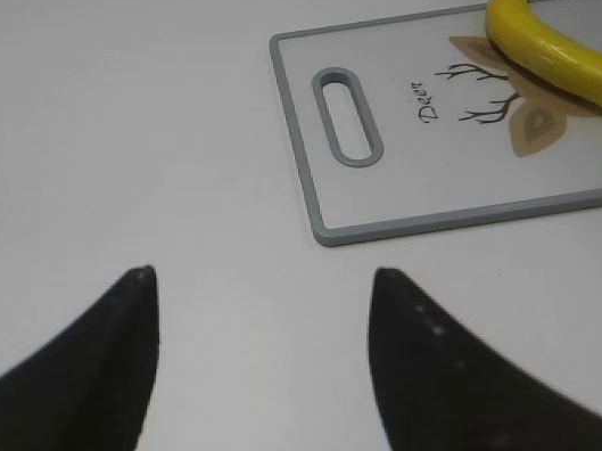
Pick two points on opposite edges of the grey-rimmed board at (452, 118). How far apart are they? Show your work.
Physical size ≈ 22.4 cm
Edges: (292, 142), (575, 100)
Size in pixels = √((575 - 292)² + (142 - 100)²) = 286 px
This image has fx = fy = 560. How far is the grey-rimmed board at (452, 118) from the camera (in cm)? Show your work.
Distance = focal length · physical size / size in pixels = 560 · 22.4 / 286 = 43.9 cm
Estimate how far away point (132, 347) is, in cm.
9.9
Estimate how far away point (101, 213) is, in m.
0.41
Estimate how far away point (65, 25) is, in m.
0.56
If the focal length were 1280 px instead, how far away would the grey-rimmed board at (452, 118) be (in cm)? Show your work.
Distance = focal length · physical size / size in pixels = 1280 · 22.4 / 286 = 100.3 cm
